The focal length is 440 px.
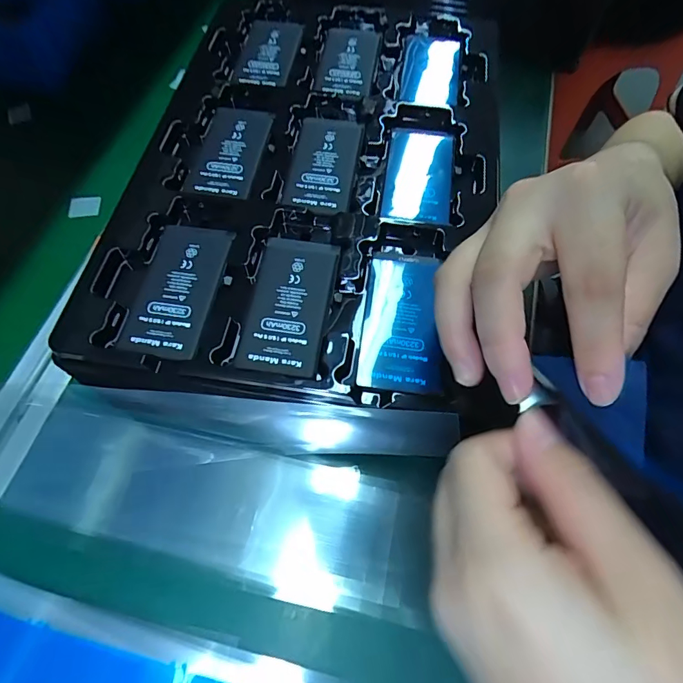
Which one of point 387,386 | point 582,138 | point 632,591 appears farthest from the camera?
point 582,138

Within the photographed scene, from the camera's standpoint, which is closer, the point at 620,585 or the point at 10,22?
the point at 620,585

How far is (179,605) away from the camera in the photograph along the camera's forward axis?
23.4 centimetres

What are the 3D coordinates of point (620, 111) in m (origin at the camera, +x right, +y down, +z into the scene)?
(0.806, -0.664, 1.258)

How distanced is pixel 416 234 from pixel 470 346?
0.10 metres

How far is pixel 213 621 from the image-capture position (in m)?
0.23

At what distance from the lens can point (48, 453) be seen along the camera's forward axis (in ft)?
0.90

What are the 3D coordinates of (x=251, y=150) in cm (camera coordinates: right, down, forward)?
(-6.0, -12.7, 29.0)

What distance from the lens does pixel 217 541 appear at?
9.86 inches

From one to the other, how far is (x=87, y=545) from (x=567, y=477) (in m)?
0.25

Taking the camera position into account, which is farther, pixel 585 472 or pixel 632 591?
pixel 585 472

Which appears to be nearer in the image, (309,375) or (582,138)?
(309,375)

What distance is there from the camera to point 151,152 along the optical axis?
0.28 m

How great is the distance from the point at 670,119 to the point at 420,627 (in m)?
0.39

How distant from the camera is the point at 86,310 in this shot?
0.23 metres

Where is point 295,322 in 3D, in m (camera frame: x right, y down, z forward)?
(-0.025, -0.010, 0.232)

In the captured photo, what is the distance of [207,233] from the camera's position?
0.26 meters

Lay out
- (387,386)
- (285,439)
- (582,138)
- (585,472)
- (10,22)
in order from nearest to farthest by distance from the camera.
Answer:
(585,472) < (387,386) < (285,439) < (10,22) < (582,138)

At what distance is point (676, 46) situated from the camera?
96.0 cm

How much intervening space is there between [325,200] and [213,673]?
0.27m

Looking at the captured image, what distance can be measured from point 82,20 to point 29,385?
0.52 m

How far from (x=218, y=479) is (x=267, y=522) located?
0.130ft

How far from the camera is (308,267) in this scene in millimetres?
249
